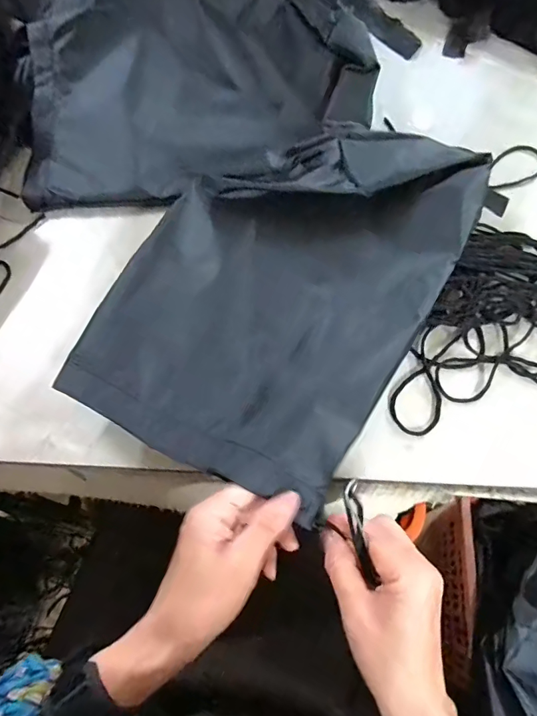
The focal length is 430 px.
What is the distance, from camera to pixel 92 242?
47.9cm

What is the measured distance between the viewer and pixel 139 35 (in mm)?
538

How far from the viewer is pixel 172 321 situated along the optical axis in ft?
1.21

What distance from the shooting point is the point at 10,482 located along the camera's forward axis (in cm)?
45.1

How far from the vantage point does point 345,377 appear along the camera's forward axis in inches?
14.02

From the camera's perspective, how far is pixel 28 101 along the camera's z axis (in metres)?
0.52

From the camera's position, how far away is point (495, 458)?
14.13 inches

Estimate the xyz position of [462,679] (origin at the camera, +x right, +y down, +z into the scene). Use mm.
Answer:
(289, 477, 627)

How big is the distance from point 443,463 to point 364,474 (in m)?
0.07

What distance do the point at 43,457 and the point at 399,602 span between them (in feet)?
0.99

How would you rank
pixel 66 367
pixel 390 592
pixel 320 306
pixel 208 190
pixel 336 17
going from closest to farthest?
pixel 390 592, pixel 66 367, pixel 320 306, pixel 208 190, pixel 336 17

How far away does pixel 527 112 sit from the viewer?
54.7 cm

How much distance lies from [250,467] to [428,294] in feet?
0.73

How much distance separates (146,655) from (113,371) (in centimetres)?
19.3

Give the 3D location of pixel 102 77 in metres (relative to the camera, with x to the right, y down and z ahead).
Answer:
(-0.202, -0.342, 0.535)

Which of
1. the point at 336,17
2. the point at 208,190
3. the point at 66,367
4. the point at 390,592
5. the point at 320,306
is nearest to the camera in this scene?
the point at 390,592

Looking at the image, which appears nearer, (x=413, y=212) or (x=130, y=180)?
(x=413, y=212)

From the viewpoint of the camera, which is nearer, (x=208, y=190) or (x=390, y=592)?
(x=390, y=592)

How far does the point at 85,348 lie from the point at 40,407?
0.08 m

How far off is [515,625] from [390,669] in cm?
45.9

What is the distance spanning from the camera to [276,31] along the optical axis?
1.730ft

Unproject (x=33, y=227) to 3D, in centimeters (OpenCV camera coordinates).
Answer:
(-25.6, -14.2, 48.2)

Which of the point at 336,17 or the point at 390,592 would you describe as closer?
the point at 390,592
